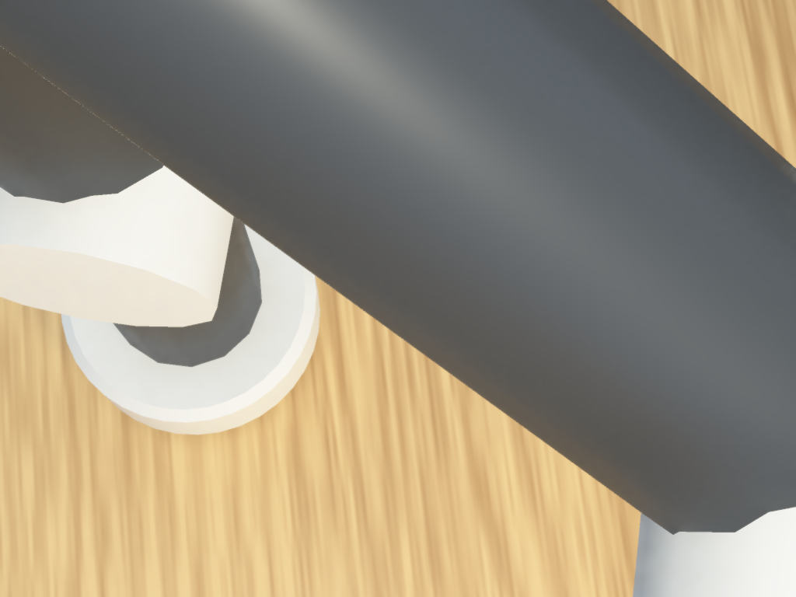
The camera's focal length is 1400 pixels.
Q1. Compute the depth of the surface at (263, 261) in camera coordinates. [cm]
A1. 52.4 centimeters

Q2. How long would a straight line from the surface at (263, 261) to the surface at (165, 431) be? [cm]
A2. 7.7 centimeters

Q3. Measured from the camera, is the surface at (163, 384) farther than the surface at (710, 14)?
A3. nope

